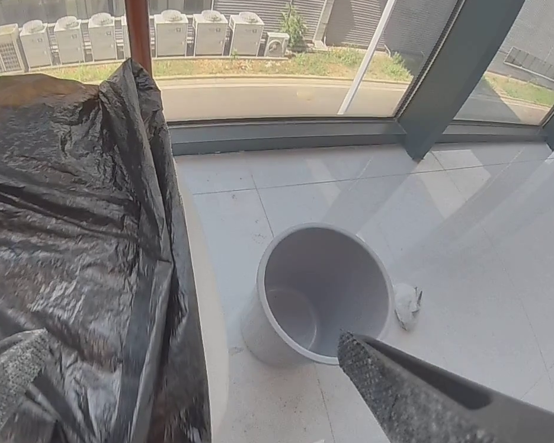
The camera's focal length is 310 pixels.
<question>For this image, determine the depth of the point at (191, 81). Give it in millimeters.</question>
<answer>approx. 750 millimeters</answer>
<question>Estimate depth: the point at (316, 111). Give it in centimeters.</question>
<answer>approx. 101.0 centimeters</answer>
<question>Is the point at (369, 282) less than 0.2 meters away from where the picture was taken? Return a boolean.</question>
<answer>false</answer>
